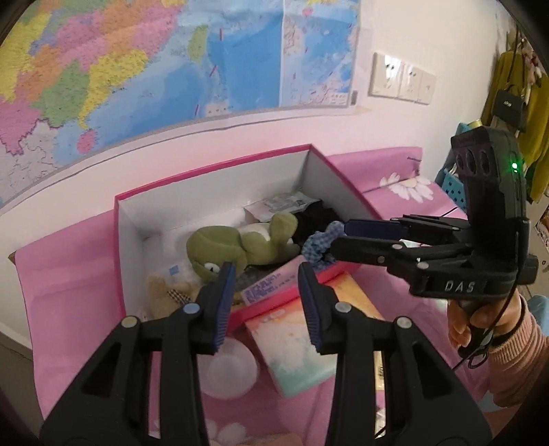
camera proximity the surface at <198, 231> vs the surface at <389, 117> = the surface at <198, 231>
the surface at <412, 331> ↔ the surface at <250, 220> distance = 27.1 centimetres
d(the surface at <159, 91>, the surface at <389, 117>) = 41.8 centimetres
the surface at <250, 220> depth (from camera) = 31.3 centimetres
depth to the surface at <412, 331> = 5.6 centimetres
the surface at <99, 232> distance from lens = 25.6 centimetres
